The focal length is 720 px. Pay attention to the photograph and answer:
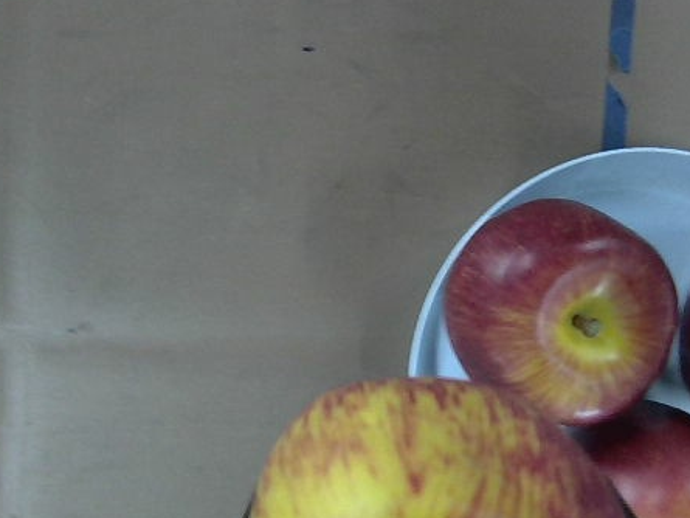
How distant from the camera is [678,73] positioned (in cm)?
29.0

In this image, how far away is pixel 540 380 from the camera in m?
0.224

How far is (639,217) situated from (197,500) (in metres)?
0.213

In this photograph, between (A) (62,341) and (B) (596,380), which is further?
(A) (62,341)

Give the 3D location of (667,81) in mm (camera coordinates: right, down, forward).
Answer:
(133, -73, 290)

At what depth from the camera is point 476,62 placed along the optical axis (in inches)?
11.31

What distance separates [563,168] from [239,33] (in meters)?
0.136

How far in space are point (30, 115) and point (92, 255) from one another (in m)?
0.058

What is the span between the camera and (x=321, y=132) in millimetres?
287

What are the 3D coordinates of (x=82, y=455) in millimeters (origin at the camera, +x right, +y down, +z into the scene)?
(-105, 79, 294)

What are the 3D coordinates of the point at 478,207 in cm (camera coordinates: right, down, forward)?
(5.4, -2.1, 29.2)

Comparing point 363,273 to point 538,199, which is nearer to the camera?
point 538,199

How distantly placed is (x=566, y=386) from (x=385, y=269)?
0.094m

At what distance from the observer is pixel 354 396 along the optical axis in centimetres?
12.5

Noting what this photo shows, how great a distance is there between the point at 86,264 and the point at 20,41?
0.089 m

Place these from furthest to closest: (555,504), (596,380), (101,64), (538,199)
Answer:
1. (101,64)
2. (538,199)
3. (596,380)
4. (555,504)

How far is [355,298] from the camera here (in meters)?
0.293

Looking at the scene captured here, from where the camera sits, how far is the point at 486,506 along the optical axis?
4.06 inches

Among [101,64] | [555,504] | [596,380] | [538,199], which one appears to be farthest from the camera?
[101,64]

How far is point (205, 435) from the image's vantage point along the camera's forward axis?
0.295 m

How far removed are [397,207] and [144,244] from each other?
0.101 m

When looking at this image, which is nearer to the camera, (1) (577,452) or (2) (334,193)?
(1) (577,452)

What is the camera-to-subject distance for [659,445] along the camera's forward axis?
0.246m
